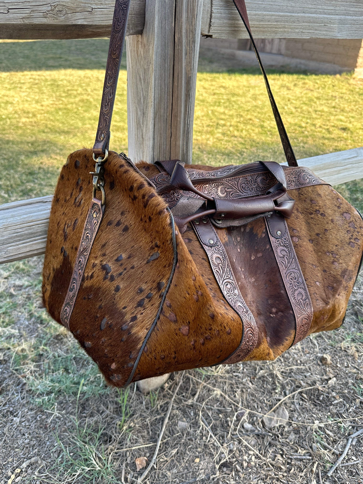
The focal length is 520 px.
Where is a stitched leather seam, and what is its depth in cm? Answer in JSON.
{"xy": [161, 301], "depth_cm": 70.7}
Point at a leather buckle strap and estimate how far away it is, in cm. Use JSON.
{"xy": [227, 286], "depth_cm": 80.2}
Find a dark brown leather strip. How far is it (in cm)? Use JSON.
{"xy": [237, 184], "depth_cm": 87.4}
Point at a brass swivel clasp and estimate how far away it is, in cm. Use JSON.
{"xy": [99, 176], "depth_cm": 76.1}
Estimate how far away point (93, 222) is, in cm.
77.0
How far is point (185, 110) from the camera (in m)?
0.924
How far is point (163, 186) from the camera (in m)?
0.831
